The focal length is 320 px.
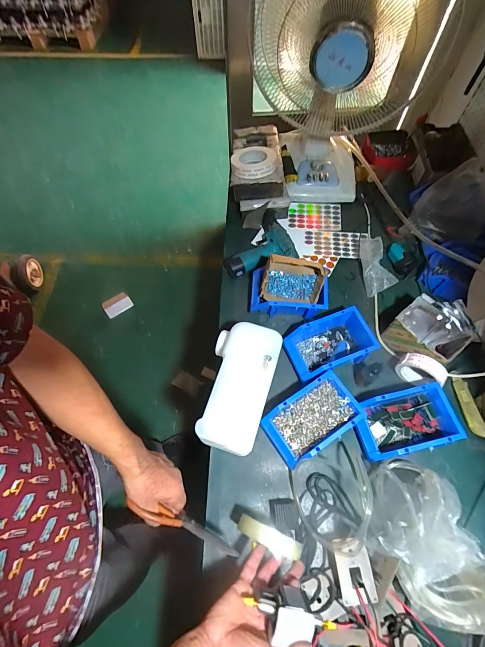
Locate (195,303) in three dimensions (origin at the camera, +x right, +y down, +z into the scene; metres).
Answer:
(-0.227, -0.098, 1.545)

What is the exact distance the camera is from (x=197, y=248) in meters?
1.839

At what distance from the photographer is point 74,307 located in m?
1.606

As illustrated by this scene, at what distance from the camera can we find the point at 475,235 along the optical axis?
33.25 inches

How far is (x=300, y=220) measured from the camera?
97.6cm

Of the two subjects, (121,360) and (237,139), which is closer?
(237,139)

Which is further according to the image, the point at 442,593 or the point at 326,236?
the point at 326,236

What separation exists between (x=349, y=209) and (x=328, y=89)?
34.0 cm

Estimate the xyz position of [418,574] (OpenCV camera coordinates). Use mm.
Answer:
(280, 399, 506)

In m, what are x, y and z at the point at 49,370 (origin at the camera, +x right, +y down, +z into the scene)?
(-0.226, 0.055, 0.373)

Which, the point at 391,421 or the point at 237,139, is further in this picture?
the point at 237,139

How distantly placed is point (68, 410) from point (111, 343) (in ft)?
4.050

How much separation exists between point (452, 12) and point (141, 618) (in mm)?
2171

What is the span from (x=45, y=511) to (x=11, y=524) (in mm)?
33

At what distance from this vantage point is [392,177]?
100.2cm

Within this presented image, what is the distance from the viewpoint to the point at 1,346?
321mm

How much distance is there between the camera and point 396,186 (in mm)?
999

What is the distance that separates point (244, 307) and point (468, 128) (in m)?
0.940

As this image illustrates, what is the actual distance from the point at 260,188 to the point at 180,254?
1.035m

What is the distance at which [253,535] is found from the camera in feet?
1.723

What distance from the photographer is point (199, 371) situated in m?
1.456

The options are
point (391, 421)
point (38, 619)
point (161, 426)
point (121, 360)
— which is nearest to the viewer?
point (38, 619)

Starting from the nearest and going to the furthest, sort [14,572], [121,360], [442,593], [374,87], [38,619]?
1. [14,572]
2. [38,619]
3. [442,593]
4. [374,87]
5. [121,360]
